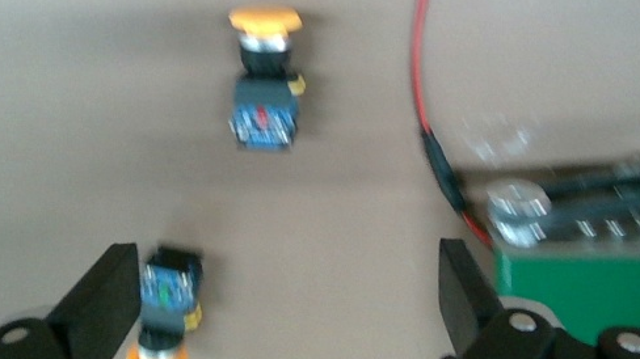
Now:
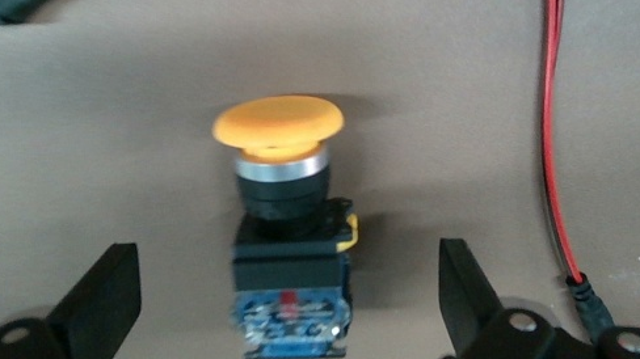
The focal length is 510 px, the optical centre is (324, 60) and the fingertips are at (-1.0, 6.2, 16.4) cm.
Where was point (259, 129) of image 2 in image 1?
[253, 18]
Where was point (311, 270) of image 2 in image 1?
[274, 97]
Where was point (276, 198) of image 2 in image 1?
[260, 60]
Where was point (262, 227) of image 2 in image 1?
[251, 74]
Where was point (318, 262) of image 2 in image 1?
[279, 95]
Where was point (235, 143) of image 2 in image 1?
[241, 26]
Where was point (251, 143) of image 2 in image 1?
[249, 27]
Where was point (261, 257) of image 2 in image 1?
[249, 86]
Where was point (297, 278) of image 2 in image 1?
[267, 101]
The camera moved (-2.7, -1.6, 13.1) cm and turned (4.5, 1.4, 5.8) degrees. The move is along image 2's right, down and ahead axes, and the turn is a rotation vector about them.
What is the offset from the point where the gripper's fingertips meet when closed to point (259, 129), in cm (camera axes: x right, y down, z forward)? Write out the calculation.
Match in image 1: (253, 18)
Lens distortion: small
Corrected for the turn = (253, 18) rotated by (-4.5, -1.4, -5.8) degrees = (239, 66)
Disparity in y = 66 − 129 = -63 px
Pixels from centre = 66 − 60 = 6 px
Depth = (focal length × move down − pixels from centre × move ahead) / disparity = (510 × (-1.6) − 6 × 13.1) / (-63) = (-816 − 78.6) / (-63) = -894.6 / (-63) = 14.2 cm
Right of the camera = (x − centre x) × depth / focal length = (259 − 324) × 14.2 / 510 = -1.8 cm
Down from the camera = (y − centre y) × depth / focal length = (129 − 60) × 14.2 / 510 = 1.9 cm
Offset = (right, down, depth) − fingertips = (-1.8, 1.9, 14.2) − (-1.0, 6.2, 16.4) = (-0.8, -4.3, -2.2) cm
Would the fingertips close on that exact spot? no
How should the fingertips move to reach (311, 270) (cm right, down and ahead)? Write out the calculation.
Match in image 1: (274, 97)
Lens distortion: small
Corrected for the turn = (274, 97) rotated by (-4.5, -1.4, -5.8) degrees = (267, 143)
Disparity in y = 143 − 270 = -127 px
Pixels from centre = 143 − 60 = 83 px
Depth = (focal length × move down − pixels from centre × move ahead) / disparity = (510 × (-1.6) − 83 × 13.1) / (-127) = (-816 − 1087.3) / (-127) = -1903.3 / (-127) = 15.0 cm
Right of the camera = (x − centre x) × depth / focal length = (311 − 324) × 15.0 / 510 = -0.4 cm
Down from the camera = (y − centre y) × depth / focal length = (270 − 60) × 15.0 / 510 = 6.2 cm
Offset = (right, down, depth) − fingertips = (-0.4, 6.2, 15.0) − (-1.0, 6.2, 16.4) = (0.6, 0.0, -1.4) cm
Would the fingertips close on that exact spot? yes
